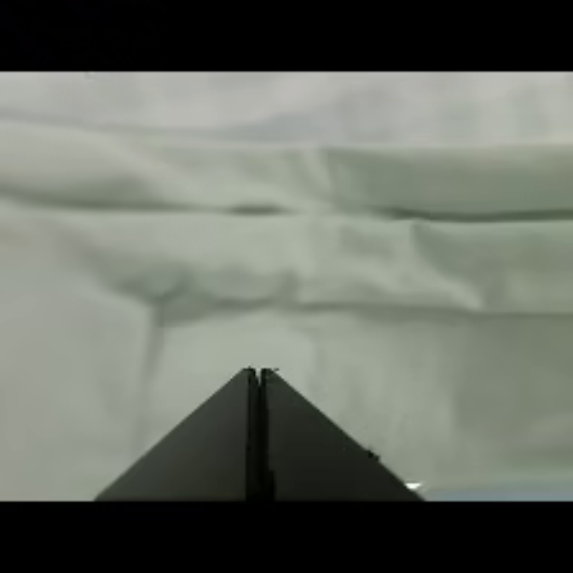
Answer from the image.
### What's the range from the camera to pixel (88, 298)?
Depth: 260 mm.

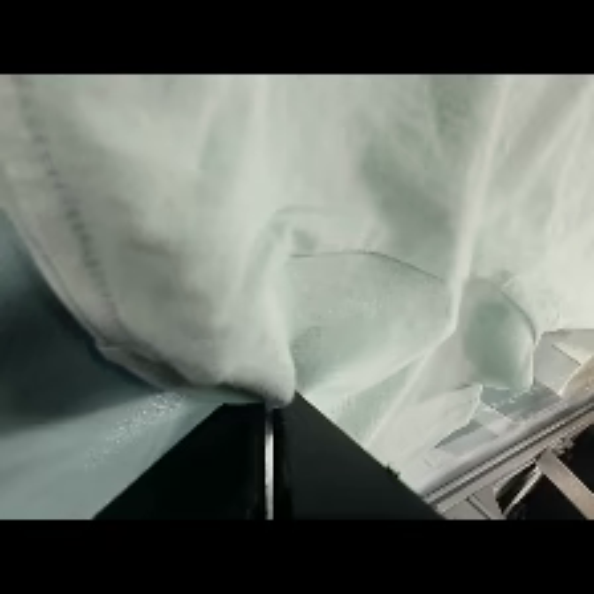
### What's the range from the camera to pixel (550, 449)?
Depth: 574 mm.

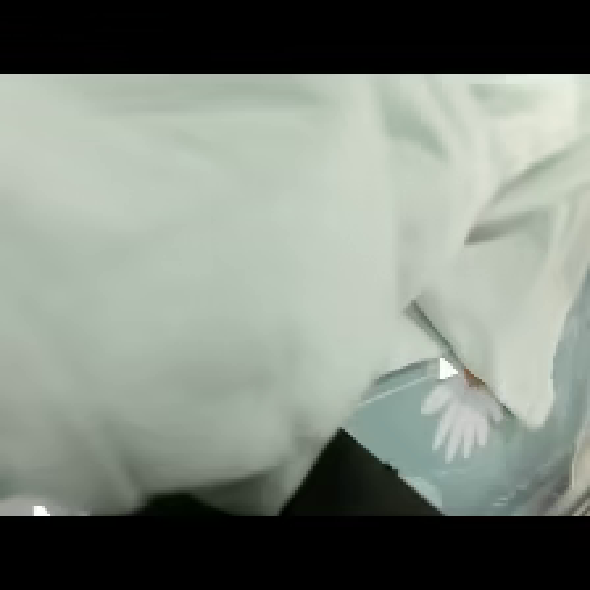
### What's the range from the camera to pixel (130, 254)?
Depth: 182 mm.

